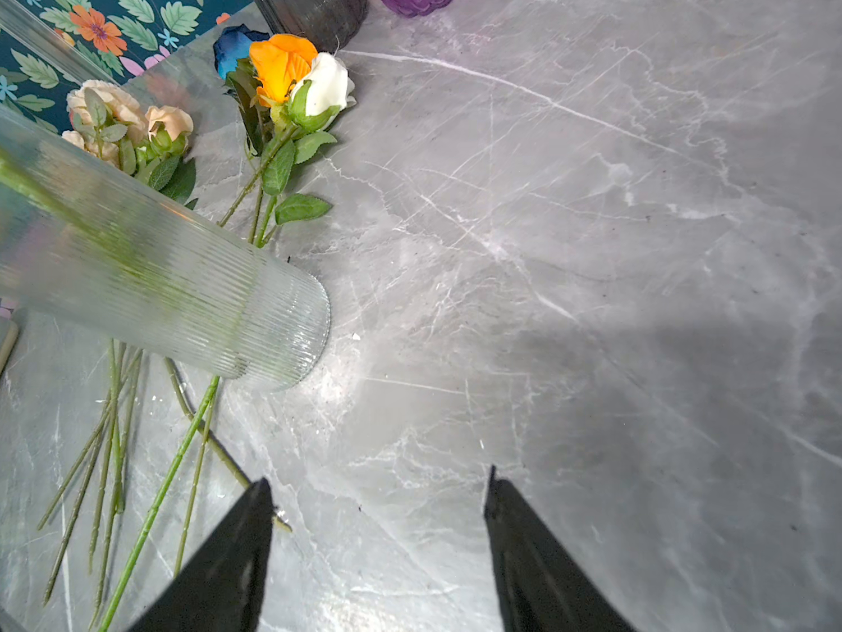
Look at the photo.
**Question:** Within the frame, could more equal-width items be lined up side by side to the left of the blue rose at pixel (233, 43) than to its right?
**Answer:** no

**Question:** Would the blue rose at pixel (233, 43) be right of centre in a horizontally flipped copy of this image?
**Answer:** yes

